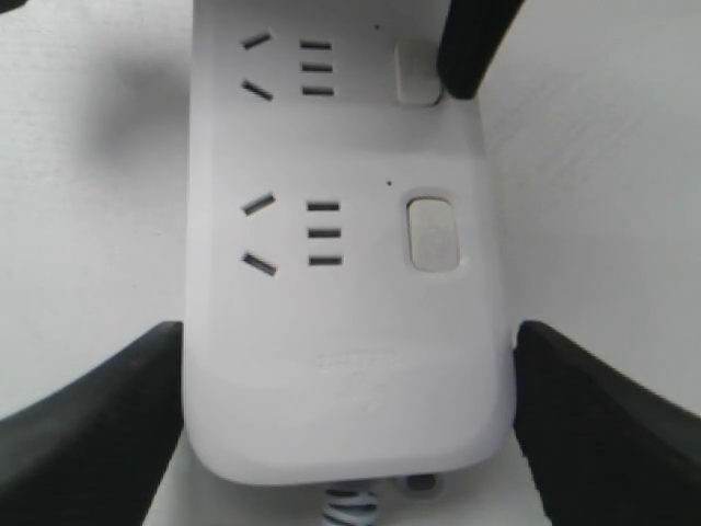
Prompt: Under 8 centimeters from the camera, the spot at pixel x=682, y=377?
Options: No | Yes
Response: No

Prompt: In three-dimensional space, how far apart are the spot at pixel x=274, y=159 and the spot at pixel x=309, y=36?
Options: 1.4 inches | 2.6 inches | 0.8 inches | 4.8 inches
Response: 1.4 inches

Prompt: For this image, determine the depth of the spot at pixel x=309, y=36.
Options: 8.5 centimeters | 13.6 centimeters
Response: 13.6 centimeters

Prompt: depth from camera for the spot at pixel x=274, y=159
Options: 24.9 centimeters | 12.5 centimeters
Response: 12.5 centimeters

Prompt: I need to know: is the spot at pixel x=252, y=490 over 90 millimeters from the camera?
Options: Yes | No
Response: Yes

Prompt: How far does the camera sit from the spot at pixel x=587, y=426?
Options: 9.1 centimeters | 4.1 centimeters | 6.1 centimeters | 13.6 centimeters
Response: 9.1 centimeters

